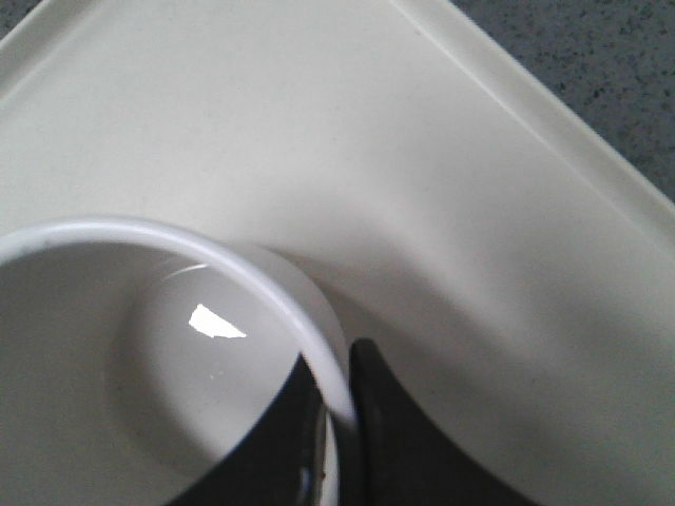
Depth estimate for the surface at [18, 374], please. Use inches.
Approximately 5 in.

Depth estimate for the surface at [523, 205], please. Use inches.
Approximately 7 in.

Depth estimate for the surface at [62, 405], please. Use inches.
Approximately 6 in.

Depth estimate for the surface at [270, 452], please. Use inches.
Approximately 3 in.

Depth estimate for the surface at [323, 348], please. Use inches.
Approximately 4 in.

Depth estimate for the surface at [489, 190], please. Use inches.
Approximately 7 in.

